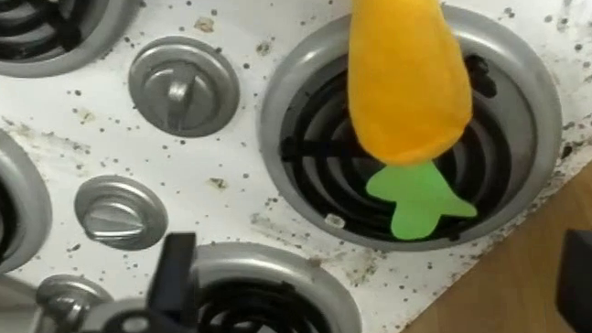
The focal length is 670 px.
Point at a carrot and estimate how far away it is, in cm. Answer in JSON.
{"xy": [405, 50], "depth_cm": 23.4}
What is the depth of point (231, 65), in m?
0.302
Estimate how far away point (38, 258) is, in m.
0.407
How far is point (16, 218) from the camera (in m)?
0.374
